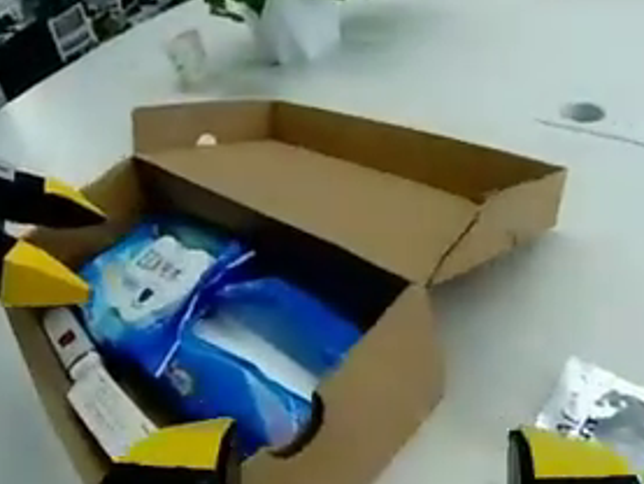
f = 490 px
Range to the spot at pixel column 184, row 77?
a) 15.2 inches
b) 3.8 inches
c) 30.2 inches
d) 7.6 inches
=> c) 30.2 inches
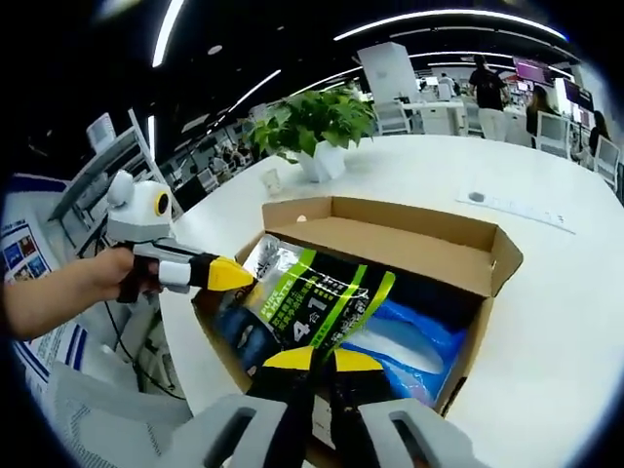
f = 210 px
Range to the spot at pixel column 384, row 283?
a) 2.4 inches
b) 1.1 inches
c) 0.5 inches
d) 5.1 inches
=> d) 5.1 inches
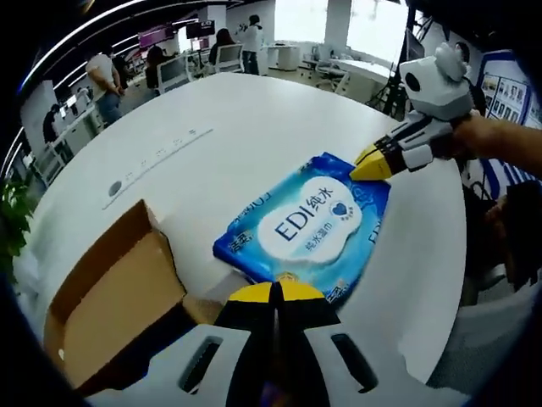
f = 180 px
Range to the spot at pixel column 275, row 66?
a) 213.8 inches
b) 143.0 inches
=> b) 143.0 inches
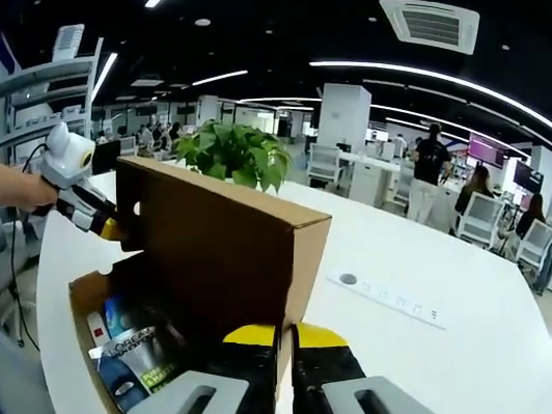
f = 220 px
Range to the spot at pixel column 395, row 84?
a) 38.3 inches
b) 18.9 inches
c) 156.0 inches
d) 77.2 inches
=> c) 156.0 inches
